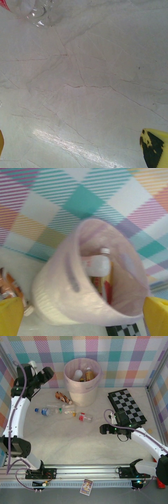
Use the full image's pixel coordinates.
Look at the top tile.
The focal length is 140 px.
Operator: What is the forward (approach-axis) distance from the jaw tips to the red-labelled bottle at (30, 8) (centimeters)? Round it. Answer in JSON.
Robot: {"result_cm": 14}
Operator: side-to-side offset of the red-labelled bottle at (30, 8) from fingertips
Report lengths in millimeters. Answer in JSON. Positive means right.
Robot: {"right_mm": -55}
